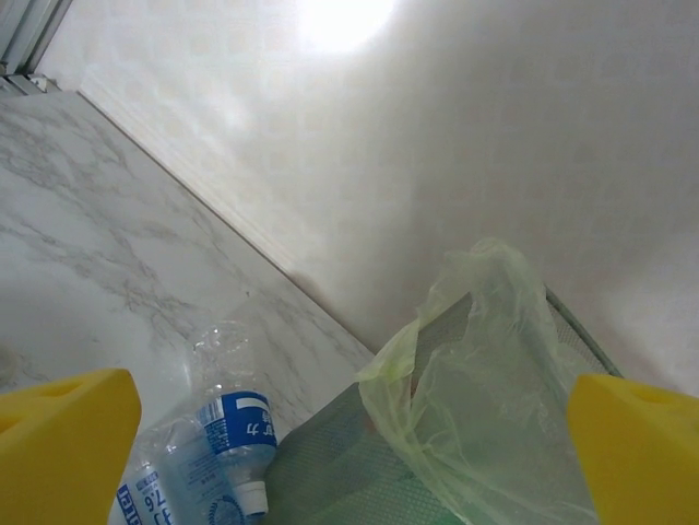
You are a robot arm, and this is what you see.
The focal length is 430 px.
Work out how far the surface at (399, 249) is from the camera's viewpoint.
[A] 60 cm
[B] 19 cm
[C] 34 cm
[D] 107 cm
[A]
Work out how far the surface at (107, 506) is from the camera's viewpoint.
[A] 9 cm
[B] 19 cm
[A]
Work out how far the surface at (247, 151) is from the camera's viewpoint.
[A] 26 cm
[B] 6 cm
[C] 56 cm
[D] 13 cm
[C]
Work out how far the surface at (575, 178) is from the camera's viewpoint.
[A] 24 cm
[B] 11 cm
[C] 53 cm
[C]
